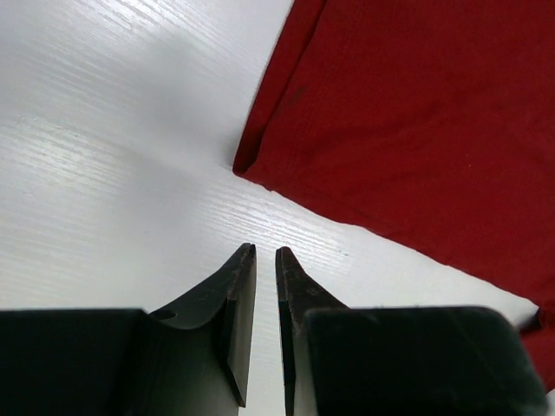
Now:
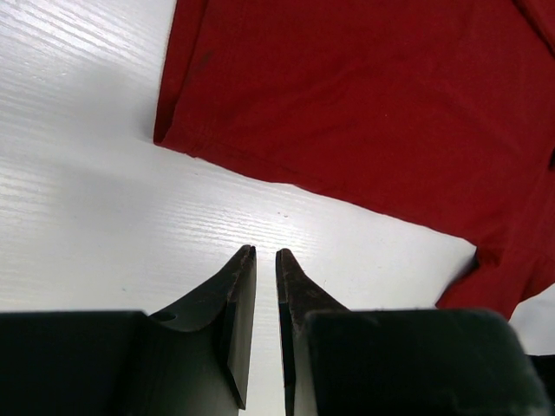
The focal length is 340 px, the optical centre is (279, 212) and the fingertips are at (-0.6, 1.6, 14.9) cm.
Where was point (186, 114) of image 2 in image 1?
[271, 149]
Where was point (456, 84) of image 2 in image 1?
[553, 139]
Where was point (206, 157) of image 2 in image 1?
[283, 193]
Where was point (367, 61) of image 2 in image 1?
[462, 109]
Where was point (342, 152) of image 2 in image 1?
[418, 199]
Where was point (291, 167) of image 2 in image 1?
[364, 210]
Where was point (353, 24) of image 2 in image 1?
[454, 70]
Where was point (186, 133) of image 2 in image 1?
[269, 169]
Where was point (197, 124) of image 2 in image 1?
[280, 161]
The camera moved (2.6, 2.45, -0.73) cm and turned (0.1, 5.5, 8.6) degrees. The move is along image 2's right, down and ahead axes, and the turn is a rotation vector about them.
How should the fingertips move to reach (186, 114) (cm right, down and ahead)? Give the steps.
In image 1: (271, 149)
Lens distortion: small
Corrected for the turn = (271, 149) rotated by (-0.1, -5.5, -8.6) degrees = (229, 153)
Parallax in x = 229 − 186 = 43 px
Pixels from centre = 229 − 279 = -50 px
Depth = (focal length × move right − pixels from centre × move ahead) ÷ parallax = (340 × 2.6 − (-50) × (-0.73)) ÷ 43 = (884 − 36.5) ÷ 43 = 847.5 ÷ 43 = 19.7 cm
Right of the camera = (x − centre x) × depth ÷ focal length = (186 − 279) × 19.7 ÷ 340 = -5.4 cm
Down from the camera = (y − centre y) × depth ÷ focal length = (114 − 212) × 19.7 ÷ 340 = -5.7 cm
From the fingertips = (right, down, depth) − fingertips = (-5.4, -5.7, 19.7) − (-0.6, 1.6, 14.9) = (-4.8, -7.3, 4.8) cm
Between the fingers? no
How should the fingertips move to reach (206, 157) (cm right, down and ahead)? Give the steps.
In image 1: (283, 193)
Lens distortion: small
Corrected for the turn = (283, 193) rotated by (-0.1, -5.5, -8.6) degrees = (248, 196)
Parallax in x = 248 − 206 = 42 px
Pixels from centre = 248 − 279 = -31 px
Depth = (focal length × move right − pixels from centre × move ahead) ÷ parallax = (340 × 2.6 − (-31) × (-0.73)) ÷ 42 = (884 − 22.63) ÷ 42 = 861.37 ÷ 42 = 20.5 cm
Right of the camera = (x − centre x) × depth ÷ focal length = (206 − 279) × 20.5 ÷ 340 = -4.4 cm
Down from the camera = (y − centre y) × depth ÷ focal length = (157 − 212) × 20.5 ÷ 340 = -3.3 cm
From the fingertips = (right, down, depth) − fingertips = (-4.4, -3.3, 20.5) − (-0.6, 1.6, 14.9) = (-3.8, -4.9, 5.6) cm
Between the fingers? no
